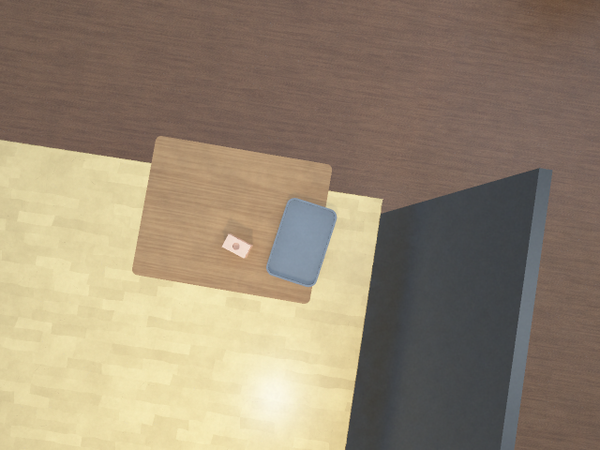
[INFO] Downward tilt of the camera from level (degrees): 88
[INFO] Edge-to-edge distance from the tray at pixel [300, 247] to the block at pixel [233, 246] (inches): 2
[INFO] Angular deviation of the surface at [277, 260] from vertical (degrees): 90
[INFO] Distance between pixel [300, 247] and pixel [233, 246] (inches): 8
